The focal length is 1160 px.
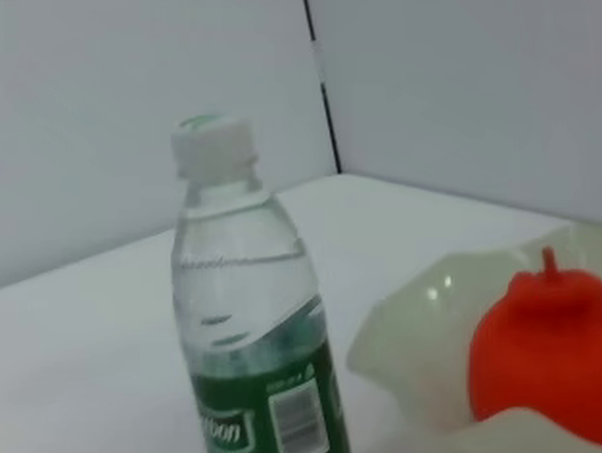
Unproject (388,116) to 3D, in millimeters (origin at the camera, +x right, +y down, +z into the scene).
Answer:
(73, -92, 962)

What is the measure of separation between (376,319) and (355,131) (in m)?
0.484

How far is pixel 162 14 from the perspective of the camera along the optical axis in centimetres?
95.5

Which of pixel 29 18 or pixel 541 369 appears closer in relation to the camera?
pixel 541 369

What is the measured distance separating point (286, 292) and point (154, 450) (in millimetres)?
182

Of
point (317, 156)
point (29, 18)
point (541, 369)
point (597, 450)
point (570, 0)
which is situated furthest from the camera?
point (317, 156)

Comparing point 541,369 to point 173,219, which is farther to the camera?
point 173,219

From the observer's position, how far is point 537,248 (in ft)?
2.018

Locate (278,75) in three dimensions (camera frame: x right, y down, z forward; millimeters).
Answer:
(-19, -133, 1017)

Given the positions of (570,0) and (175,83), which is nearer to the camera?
(570,0)

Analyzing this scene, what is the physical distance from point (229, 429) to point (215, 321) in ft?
0.145

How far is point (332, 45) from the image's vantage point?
0.999m

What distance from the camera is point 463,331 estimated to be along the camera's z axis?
0.579 meters

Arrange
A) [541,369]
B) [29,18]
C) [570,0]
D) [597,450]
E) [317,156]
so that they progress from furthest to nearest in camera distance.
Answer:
[317,156] → [29,18] → [570,0] → [541,369] → [597,450]

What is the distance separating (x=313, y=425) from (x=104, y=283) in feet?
1.467

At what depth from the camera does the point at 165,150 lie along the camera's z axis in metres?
0.981

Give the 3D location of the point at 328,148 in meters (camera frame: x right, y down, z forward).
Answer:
(0.025, -0.071, 1.055)

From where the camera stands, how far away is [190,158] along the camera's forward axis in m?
0.445

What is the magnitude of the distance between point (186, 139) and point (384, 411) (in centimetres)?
21.1

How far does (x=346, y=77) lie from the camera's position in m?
0.998

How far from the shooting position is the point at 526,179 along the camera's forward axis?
83.5 centimetres

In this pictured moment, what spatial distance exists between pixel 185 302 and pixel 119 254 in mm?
497

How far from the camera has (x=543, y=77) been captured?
77.9 centimetres
